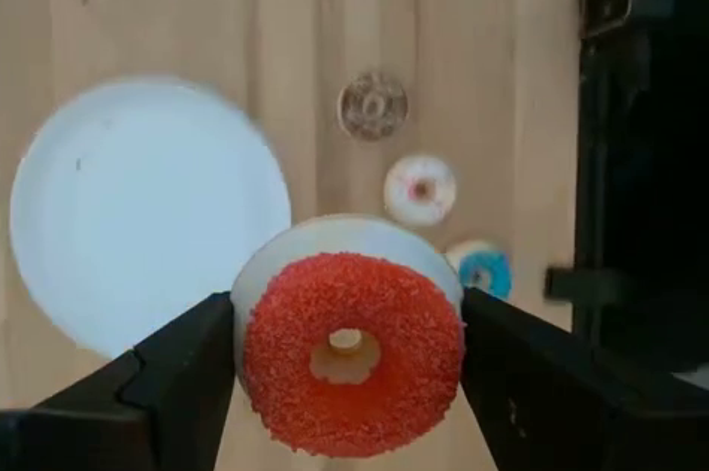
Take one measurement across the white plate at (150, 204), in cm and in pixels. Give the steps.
Physical size ~ 19.1 cm
Edge pixels: (21, 272), (256, 130)
Size in pixels = sqrt((256 - 21)**2 + (272 - 130)**2) = 275 px
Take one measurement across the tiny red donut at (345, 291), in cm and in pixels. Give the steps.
Physical size ~ 4.0 cm
Edge pixels: (244, 355), (461, 355)
Size in pixels = 461 - 244 = 217 px
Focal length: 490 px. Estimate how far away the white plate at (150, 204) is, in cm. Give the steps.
Depth = focal length * physical size / size in pixels = 490 * 19.1 / 275 = 34.0 cm
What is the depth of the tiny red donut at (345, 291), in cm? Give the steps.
Depth = focal length * physical size / size in pixels = 490 * 4.0 / 217 = 9.0 cm
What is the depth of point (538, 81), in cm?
33.2
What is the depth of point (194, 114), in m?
0.33
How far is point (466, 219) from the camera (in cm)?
34.4
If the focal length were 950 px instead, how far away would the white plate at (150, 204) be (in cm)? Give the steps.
Depth = focal length * physical size / size in pixels = 950 * 19.1 / 275 = 66.0 cm
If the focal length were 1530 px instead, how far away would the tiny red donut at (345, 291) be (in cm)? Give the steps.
Depth = focal length * physical size / size in pixels = 1530 * 4.0 / 217 = 28.2 cm
